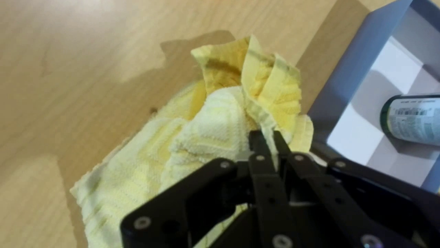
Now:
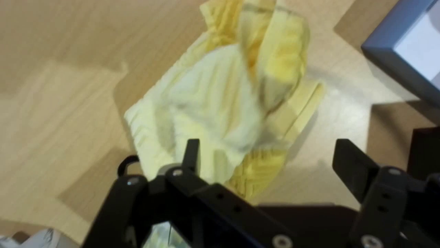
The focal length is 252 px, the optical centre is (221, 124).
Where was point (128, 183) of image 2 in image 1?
on the gripper
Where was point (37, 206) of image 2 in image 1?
out of view
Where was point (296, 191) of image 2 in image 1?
out of view
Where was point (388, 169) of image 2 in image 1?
on the gripper
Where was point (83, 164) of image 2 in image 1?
out of view
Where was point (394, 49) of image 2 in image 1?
[327, 143]
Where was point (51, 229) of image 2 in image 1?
out of view
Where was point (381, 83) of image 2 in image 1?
hidden
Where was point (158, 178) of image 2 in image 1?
on the gripper
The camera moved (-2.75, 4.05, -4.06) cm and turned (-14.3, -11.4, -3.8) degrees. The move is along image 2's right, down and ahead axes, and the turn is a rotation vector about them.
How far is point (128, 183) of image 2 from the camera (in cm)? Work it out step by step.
Same point in image 1: it moves with the camera, so can't triangulate
Depth by eye ~ 10.5 cm
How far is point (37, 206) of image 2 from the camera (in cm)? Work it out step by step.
Same point in image 1: out of view, so can't triangulate
Depth by eye ~ 34.2 cm
